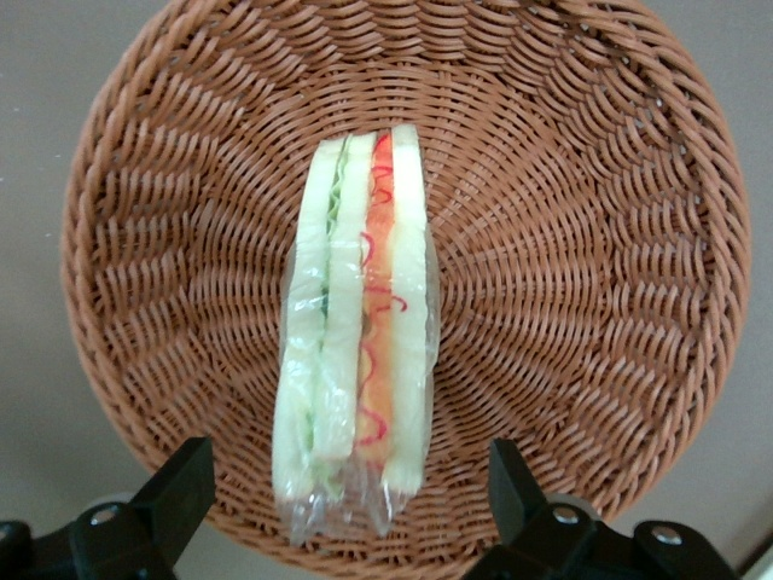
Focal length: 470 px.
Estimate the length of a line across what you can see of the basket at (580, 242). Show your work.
True size ~ 29.0 cm
Opposite edges: (65, 290), (748, 290)
Apparent size = 748 - 65 = 683 px
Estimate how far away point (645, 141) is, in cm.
19.3
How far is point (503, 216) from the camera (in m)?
0.226
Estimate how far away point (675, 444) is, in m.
0.206
